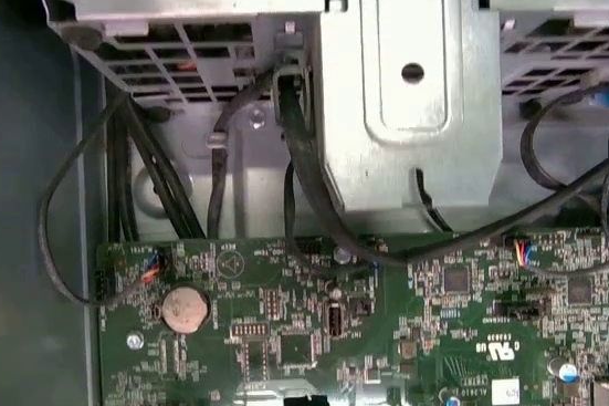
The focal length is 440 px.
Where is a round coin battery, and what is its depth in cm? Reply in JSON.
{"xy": [182, 310], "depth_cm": 19.1}
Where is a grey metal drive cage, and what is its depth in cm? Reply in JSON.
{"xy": [412, 96], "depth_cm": 11.6}
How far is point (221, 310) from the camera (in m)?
0.198
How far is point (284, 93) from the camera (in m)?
0.136
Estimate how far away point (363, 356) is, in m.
0.199
